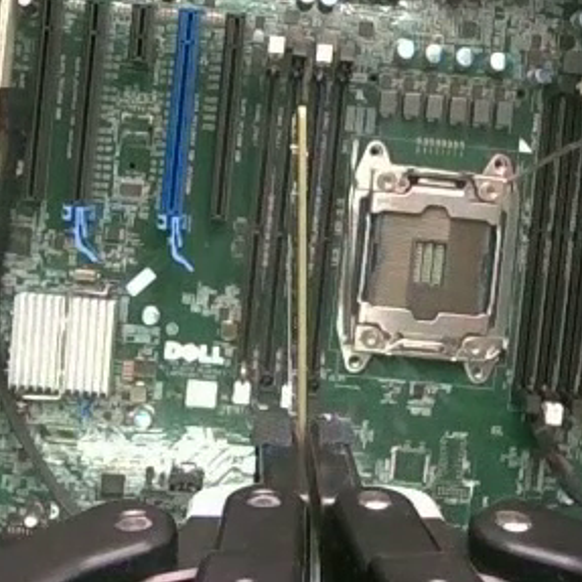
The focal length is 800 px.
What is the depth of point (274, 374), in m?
0.35
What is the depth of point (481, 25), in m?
0.36
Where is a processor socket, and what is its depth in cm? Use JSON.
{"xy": [428, 268], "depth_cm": 35.7}
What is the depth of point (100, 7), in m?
0.35
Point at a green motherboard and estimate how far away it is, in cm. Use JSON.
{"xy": [167, 41], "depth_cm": 35.5}
